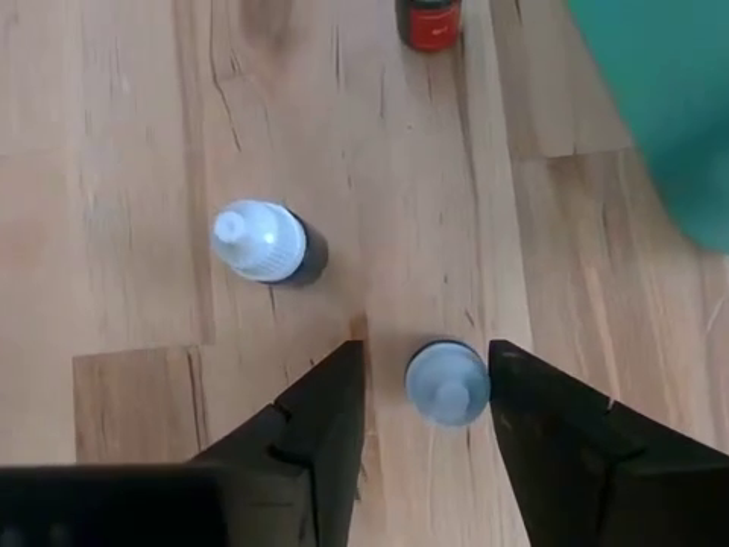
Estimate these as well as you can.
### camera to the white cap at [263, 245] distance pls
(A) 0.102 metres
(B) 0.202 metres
A

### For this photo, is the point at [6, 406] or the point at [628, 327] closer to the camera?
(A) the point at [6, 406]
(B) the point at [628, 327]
B

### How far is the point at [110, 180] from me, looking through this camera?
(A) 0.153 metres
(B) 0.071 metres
A

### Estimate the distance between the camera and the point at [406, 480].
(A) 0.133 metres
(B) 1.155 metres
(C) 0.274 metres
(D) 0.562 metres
A

